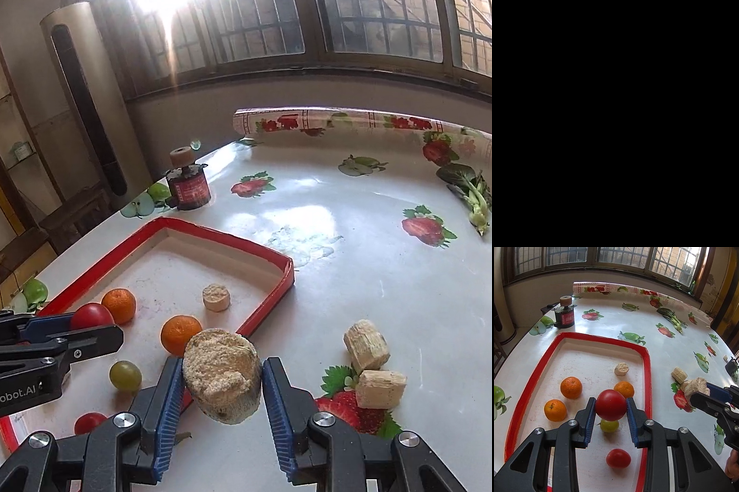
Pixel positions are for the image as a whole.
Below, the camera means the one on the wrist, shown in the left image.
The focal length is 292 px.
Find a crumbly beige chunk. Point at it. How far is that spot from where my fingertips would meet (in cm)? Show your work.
Where the fingertips would meet: pixel (223, 369), depth ≈ 12.9 cm
Crumbly beige chunk: pixel (221, 374), depth ≈ 10.9 cm
Forward = object depth - fingertip depth = 10.9 - 12.9 = -2.0 cm
Right of the fingertips ≈ -0.1 cm
Down from the fingertips ≈ -0.4 cm
Straight-line distance = √(forward² + right² + down²) = √((-2.0)² + (-0.1)² + (-0.4)²) = 2.0 cm
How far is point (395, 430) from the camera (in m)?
0.157
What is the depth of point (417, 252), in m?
0.262
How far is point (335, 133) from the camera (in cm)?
47.9
